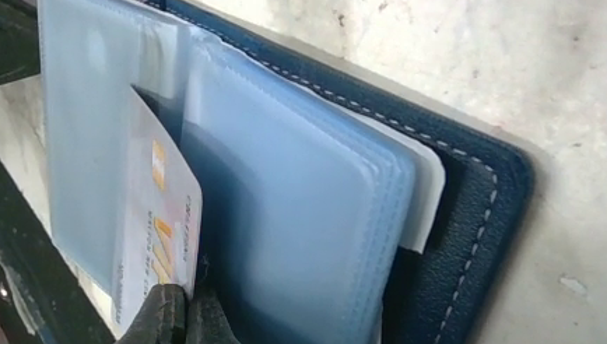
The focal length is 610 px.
distance from camera to the white card at [157, 210]: 14.5 centimetres
dist the white card at [157, 210] to the spot at [199, 256]: 1.7 centimetres
the spot at [199, 256] depth estimate: 13.8 centimetres
point-to-point distance the spot at [207, 185]–the spot at [306, 137]: 3.5 centimetres
nearer to lens (the spot at [306, 137] / the spot at [207, 185]): the spot at [306, 137]
the spot at [148, 10] compared to the spot at [546, 288], nearer: the spot at [546, 288]
range to the spot at [421, 306]: 10.3 centimetres
